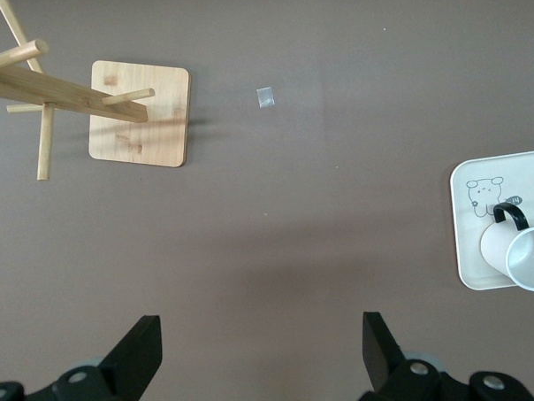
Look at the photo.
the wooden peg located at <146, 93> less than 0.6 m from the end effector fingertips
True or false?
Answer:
true
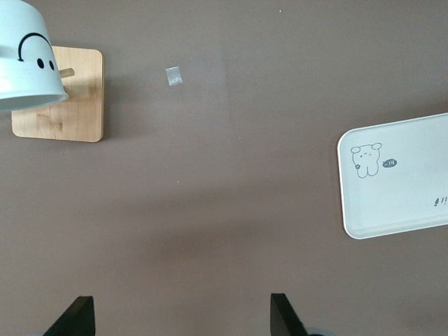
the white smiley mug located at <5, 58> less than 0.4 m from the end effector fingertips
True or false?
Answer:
true
